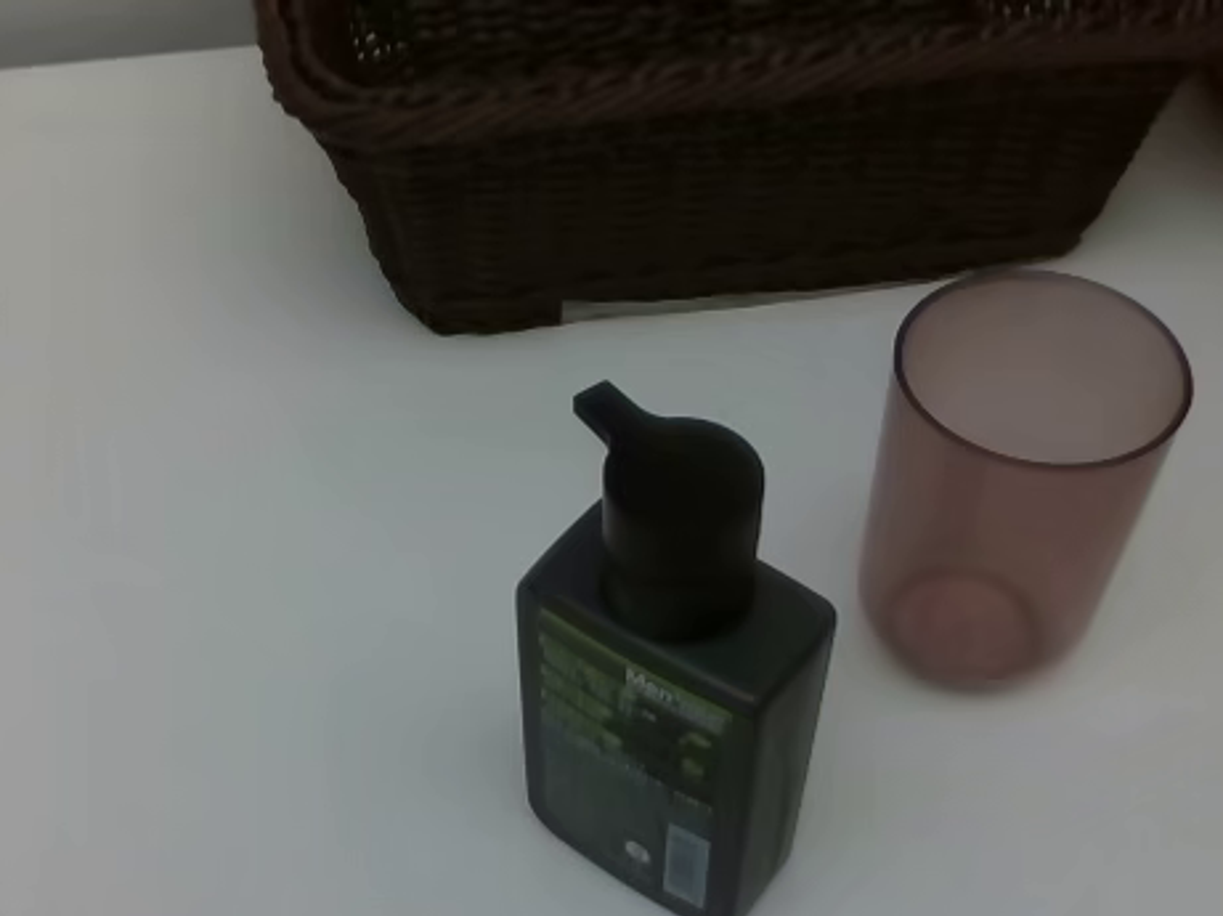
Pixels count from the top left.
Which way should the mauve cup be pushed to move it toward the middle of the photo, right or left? left
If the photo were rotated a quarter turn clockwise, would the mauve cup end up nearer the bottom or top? bottom
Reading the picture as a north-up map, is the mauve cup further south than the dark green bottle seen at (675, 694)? no
